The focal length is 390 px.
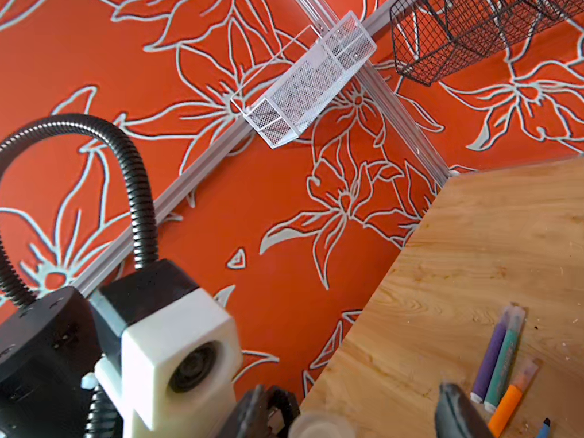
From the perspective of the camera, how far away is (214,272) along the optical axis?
0.77 metres

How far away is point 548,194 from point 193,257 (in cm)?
64.3

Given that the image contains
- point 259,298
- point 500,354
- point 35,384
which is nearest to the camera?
point 35,384

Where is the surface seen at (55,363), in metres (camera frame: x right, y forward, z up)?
(-0.109, 0.209, -0.063)

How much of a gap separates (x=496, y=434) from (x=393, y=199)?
561mm

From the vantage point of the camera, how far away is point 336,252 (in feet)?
2.81

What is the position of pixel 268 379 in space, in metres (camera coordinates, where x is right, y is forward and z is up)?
(-0.038, 0.799, -0.291)

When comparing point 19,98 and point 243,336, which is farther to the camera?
point 243,336

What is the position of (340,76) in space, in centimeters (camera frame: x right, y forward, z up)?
(9.6, 71.6, 25.8)

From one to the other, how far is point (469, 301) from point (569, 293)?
0.16 metres

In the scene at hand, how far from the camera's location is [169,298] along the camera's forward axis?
0.492 ft

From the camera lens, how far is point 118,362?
152 millimetres

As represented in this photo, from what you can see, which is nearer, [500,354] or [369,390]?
[500,354]

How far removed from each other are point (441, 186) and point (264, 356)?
567 mm

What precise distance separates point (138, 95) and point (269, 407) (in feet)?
2.13

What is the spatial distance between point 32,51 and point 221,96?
294mm

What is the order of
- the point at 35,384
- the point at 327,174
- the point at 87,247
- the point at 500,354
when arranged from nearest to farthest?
the point at 35,384 → the point at 500,354 → the point at 87,247 → the point at 327,174

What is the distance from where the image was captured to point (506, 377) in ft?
1.50

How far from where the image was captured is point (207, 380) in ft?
0.49

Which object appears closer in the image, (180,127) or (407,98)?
(180,127)

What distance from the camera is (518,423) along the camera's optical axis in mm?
417

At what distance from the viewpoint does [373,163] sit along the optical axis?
895 mm

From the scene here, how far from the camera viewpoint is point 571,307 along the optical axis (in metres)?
0.45
